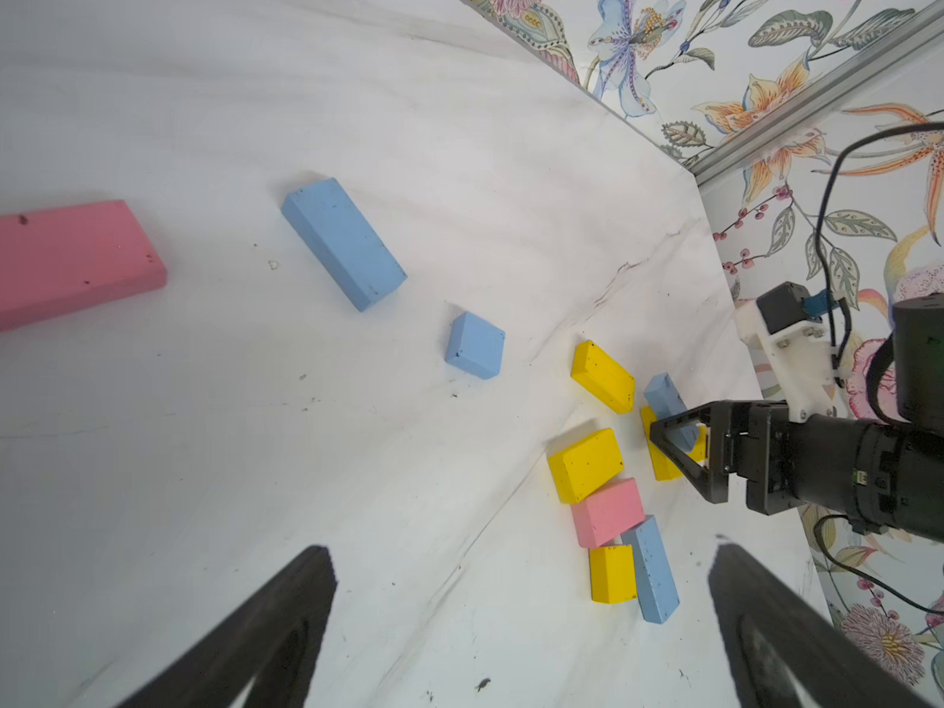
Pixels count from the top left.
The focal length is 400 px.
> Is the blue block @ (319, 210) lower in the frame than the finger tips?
no
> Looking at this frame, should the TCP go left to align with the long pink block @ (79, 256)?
yes
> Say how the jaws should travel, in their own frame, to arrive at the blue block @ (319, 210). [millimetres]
101 to the left; 55 up; 140 forward
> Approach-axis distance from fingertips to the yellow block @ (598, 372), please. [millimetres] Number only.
203
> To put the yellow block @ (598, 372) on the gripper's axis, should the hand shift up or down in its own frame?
down
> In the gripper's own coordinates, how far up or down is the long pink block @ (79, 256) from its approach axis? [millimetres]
53 up
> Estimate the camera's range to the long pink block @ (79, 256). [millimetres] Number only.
134
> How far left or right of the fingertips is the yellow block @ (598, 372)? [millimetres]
57 to the right
